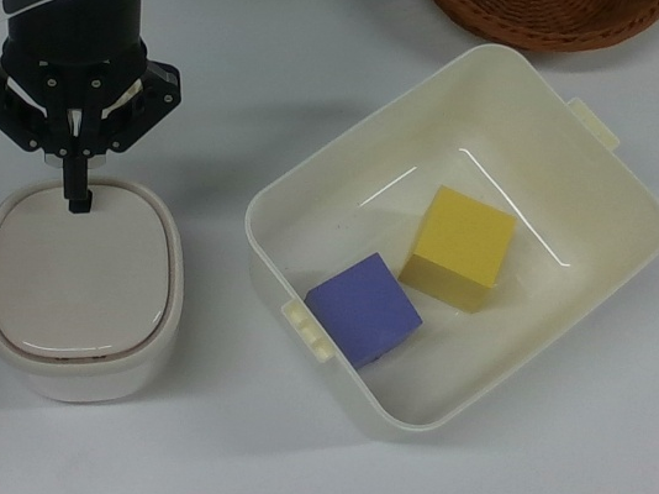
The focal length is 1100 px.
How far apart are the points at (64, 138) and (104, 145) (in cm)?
2.6
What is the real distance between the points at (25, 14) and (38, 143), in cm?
10.8
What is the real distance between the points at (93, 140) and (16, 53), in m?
0.077
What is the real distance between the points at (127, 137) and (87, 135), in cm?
2.5
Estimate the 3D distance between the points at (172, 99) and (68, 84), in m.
0.061
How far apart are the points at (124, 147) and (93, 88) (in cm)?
5.6
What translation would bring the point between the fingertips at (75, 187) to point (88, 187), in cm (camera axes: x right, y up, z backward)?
0.9, 0.1, 0.9
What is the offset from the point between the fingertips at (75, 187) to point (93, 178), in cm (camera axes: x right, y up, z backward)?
1.3, 0.7, 1.4
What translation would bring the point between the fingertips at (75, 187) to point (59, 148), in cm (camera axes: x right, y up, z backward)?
-0.5, 2.6, 4.0
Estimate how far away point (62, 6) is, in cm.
57.1
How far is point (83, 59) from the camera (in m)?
0.594
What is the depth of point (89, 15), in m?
0.577
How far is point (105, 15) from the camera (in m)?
0.581
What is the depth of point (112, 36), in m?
0.593
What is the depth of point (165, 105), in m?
0.652
